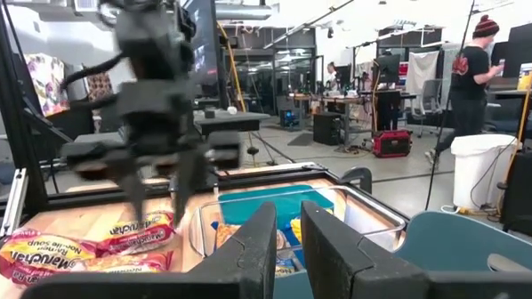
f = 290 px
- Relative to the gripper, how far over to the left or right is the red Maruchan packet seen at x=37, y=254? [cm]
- left 31.3 cm
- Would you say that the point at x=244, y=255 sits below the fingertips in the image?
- yes
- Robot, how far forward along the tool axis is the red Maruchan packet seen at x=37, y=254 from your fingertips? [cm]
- 21.6 cm
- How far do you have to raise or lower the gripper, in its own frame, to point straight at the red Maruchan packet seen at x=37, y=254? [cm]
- down 19.3 cm
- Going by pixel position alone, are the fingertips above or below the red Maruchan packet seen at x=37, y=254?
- above
